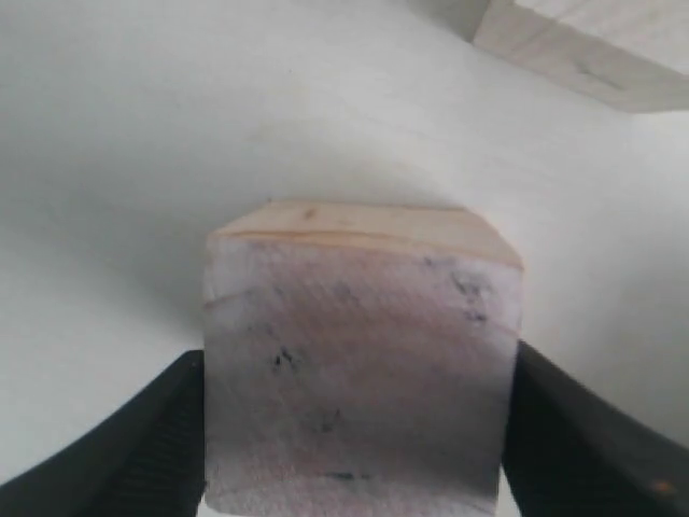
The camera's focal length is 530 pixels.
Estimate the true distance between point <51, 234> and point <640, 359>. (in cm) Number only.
19
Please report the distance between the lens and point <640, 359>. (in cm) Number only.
16
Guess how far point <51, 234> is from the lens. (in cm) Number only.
17
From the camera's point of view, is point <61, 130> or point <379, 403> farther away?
point <61, 130>
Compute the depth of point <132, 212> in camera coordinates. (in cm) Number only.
17
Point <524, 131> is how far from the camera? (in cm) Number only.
15
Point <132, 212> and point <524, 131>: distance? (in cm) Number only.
12
